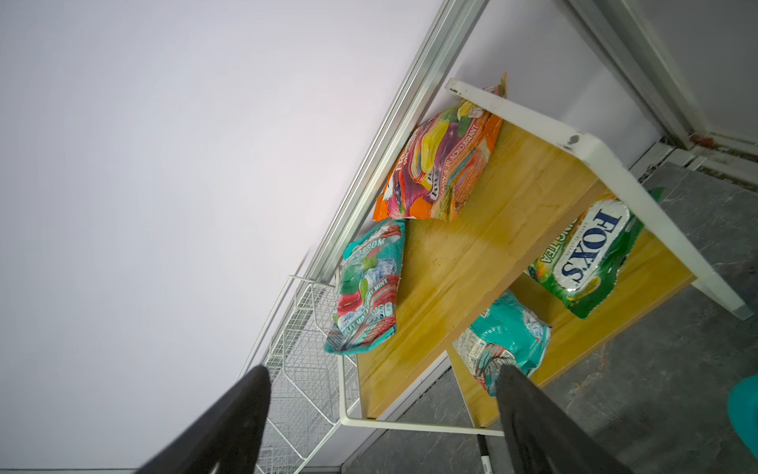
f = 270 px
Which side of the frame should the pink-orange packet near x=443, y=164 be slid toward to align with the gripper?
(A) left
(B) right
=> A
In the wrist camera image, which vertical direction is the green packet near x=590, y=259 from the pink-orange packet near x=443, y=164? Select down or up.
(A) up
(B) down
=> B
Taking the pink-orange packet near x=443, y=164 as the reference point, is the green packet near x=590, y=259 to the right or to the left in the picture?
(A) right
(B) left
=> A
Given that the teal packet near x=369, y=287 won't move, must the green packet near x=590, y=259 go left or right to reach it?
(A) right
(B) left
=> B
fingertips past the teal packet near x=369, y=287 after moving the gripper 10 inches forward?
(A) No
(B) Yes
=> B
